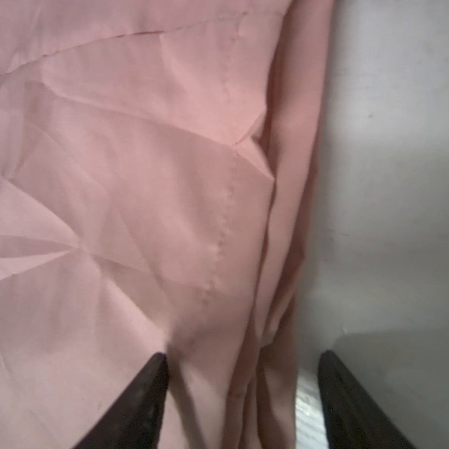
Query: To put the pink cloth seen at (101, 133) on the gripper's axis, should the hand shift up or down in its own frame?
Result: Up.
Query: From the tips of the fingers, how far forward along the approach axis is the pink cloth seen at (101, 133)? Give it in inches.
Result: 2.3 inches.
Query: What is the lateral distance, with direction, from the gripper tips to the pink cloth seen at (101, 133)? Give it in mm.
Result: 63 millimetres to the left.
